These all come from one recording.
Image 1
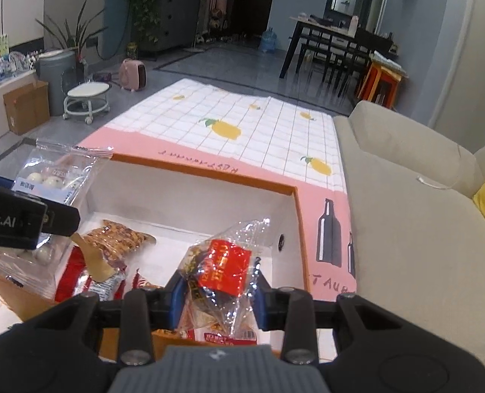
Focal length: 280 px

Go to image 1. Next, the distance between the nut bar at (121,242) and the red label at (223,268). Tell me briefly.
Best guess: 25.6 centimeters.

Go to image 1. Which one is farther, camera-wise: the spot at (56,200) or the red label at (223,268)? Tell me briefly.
I think the spot at (56,200).

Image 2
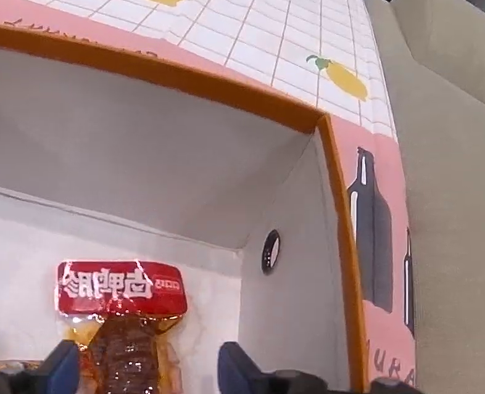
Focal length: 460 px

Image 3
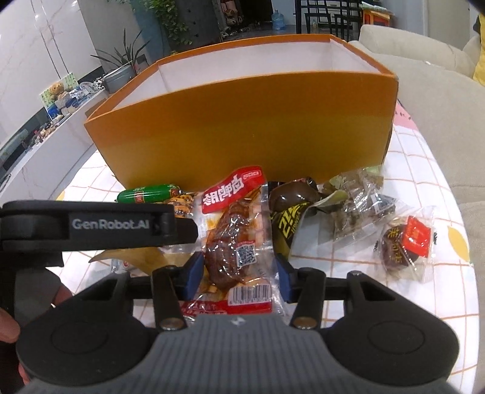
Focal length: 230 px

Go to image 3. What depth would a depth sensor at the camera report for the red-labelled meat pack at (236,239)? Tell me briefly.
The depth is 13.9 centimeters.

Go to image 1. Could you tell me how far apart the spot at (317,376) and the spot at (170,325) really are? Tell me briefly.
Straight line: 5.8 centimeters.

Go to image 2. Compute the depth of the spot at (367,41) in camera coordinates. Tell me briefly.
63.1 centimeters, roughly.

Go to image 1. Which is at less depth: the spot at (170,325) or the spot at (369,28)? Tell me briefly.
The spot at (170,325), it seems.

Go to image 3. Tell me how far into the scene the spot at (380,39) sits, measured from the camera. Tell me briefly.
59.0 centimeters from the camera.

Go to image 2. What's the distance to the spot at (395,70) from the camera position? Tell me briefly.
I'd estimate 62.9 centimeters.

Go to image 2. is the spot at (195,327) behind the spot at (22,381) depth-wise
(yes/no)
Yes.

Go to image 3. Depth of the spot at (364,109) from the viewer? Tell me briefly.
Depth: 15.0 centimeters.

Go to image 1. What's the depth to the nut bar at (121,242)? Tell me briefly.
Maybe 33.3 centimeters.

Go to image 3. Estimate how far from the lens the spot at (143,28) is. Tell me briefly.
I'd say 187.5 centimeters.

